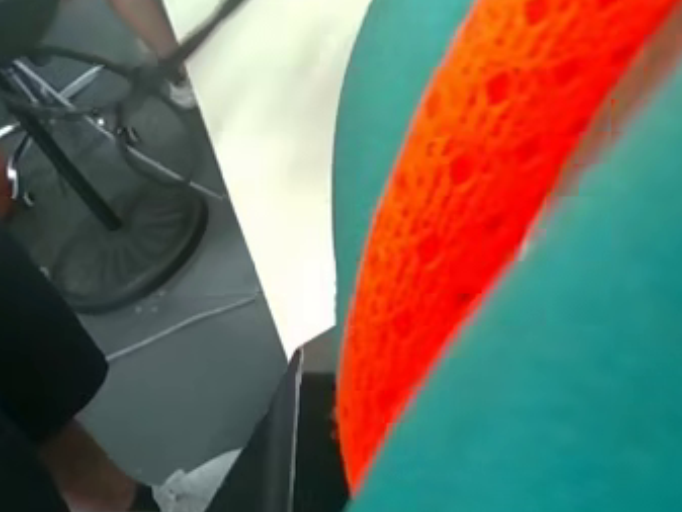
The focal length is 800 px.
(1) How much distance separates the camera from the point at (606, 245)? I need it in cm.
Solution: Measured from the camera, the point at (606, 245) is 5.6 cm away.
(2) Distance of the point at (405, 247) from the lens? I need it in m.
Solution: In this image, the depth of the point at (405, 247) is roughly 0.065 m.
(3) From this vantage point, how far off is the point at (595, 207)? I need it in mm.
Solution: The point at (595, 207) appears at a camera distance of 57 mm.
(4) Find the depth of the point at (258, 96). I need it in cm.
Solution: The point at (258, 96) sits 51.1 cm from the camera.
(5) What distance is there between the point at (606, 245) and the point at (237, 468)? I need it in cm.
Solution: The vector from the point at (606, 245) to the point at (237, 468) has a length of 3.9 cm.
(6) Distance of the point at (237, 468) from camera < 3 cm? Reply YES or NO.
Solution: NO
